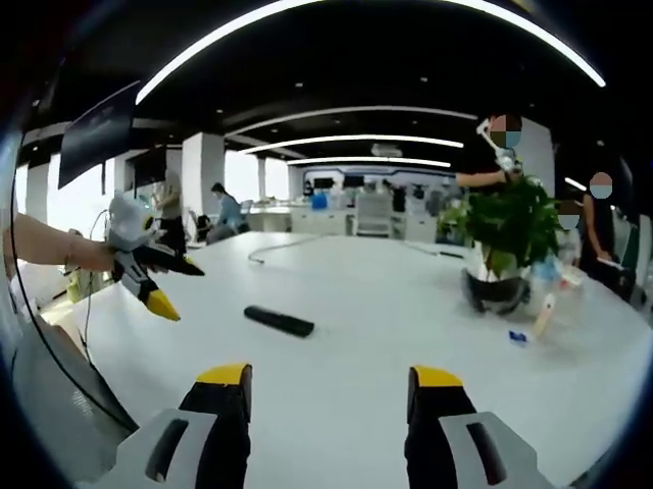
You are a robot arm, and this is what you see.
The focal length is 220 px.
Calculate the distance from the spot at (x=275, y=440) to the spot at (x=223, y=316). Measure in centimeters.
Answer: Roughly 29cm in a straight line.
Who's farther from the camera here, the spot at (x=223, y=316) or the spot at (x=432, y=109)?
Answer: The spot at (x=432, y=109) is further away.
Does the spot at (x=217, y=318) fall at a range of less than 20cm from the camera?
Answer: no
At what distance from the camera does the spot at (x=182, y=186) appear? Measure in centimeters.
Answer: The camera is 332cm from the spot at (x=182, y=186).
